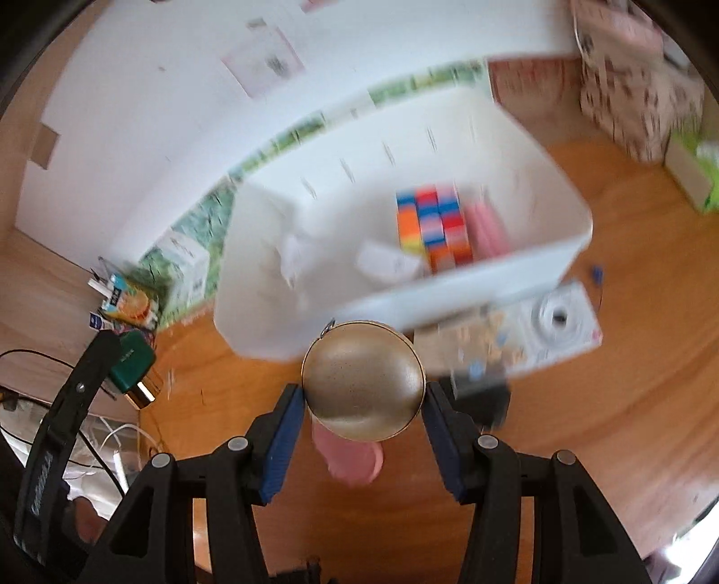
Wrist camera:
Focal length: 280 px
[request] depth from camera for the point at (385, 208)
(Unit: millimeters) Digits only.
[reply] 300
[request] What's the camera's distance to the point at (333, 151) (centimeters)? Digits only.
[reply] 29.6
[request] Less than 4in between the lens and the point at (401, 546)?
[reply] No
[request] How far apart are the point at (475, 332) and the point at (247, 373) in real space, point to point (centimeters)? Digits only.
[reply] 25.3
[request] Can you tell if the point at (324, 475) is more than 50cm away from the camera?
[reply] No
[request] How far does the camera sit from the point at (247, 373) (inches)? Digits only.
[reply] 12.0
